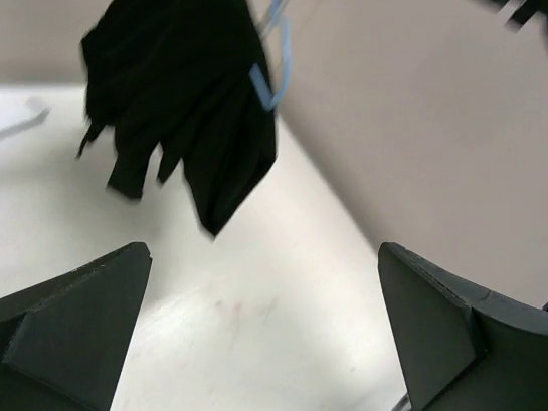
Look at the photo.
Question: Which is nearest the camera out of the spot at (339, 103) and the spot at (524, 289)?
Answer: the spot at (524, 289)

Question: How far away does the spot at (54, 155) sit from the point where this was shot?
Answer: 56.9 cm

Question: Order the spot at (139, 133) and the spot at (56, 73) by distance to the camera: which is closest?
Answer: the spot at (139, 133)

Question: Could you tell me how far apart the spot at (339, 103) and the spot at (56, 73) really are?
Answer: 53.8 cm

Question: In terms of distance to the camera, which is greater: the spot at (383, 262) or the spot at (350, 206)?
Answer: the spot at (350, 206)

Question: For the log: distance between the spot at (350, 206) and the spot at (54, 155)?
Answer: 56.4 cm

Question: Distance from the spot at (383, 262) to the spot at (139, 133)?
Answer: 34.3 cm

